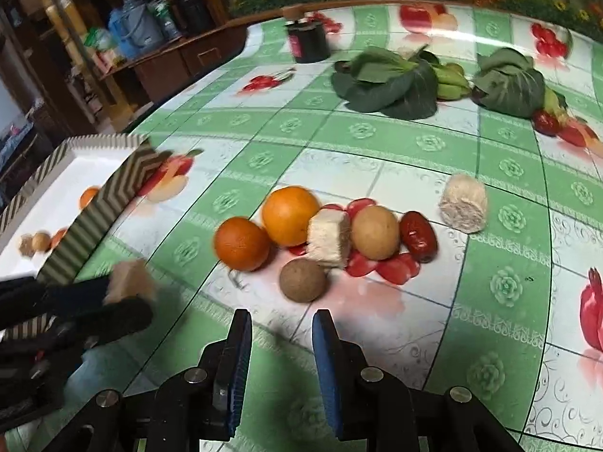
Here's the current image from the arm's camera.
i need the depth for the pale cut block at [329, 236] 14.0 cm.
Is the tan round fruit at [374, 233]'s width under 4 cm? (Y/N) Y.
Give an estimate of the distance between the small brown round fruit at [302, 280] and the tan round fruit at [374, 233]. 4.2 cm.
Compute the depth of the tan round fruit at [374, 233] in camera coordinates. 13.7 cm.
